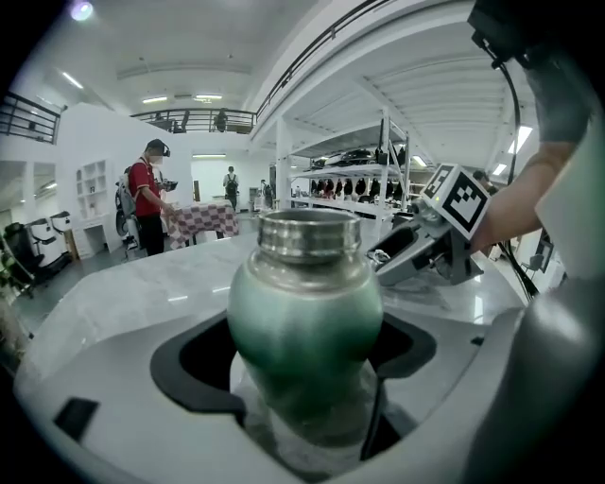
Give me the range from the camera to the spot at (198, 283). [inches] About 7.9 in.
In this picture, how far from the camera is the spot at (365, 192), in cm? About 216.6 cm.
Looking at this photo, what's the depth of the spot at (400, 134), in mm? About 1202 mm.
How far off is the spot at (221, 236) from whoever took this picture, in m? About 1.602 m.
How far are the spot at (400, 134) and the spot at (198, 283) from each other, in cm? About 202.7 cm.
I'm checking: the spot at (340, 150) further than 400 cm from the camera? No.
